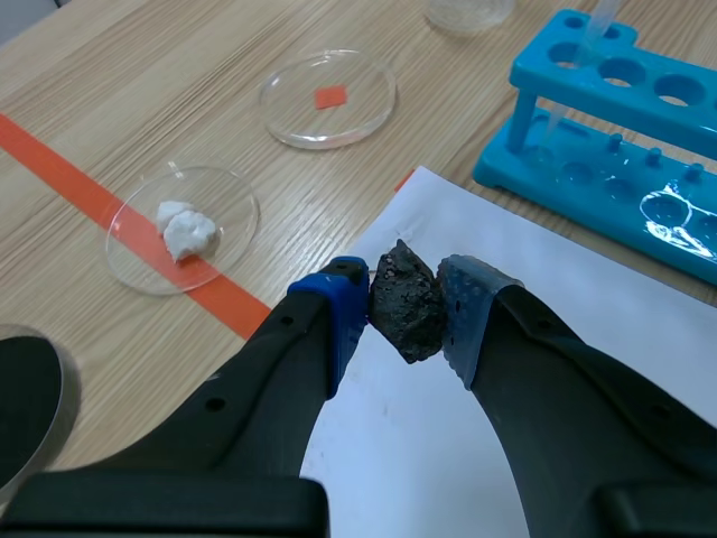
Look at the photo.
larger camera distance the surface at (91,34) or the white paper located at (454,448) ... surface at (91,34)
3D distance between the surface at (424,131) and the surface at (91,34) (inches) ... 12.2
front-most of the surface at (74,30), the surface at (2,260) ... surface at (2,260)
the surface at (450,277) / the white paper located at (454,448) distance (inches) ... 3.6
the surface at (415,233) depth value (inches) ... 9.3
